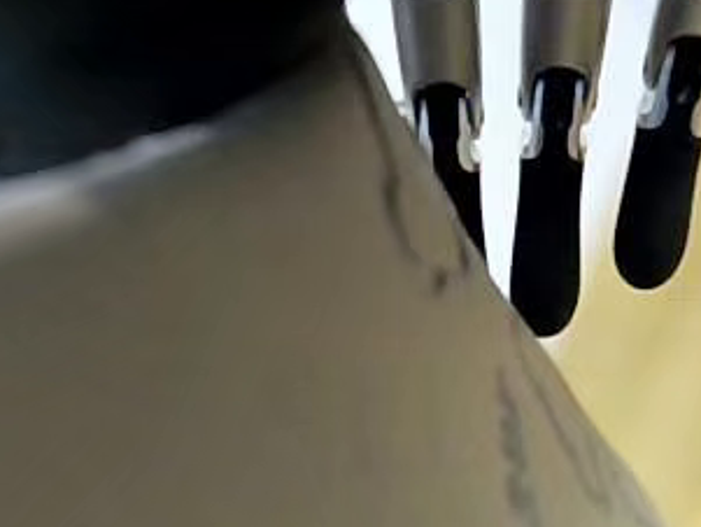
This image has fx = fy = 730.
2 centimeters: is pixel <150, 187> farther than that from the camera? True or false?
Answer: True.
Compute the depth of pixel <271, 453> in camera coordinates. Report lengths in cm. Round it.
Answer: 5 centimeters.
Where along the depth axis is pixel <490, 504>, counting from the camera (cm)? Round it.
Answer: 7 centimeters.
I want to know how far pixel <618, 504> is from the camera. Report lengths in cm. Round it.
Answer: 9 centimeters.
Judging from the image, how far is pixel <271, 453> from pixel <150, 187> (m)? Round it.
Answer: 0.02 meters.
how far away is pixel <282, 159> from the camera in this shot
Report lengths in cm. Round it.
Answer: 5 centimeters.
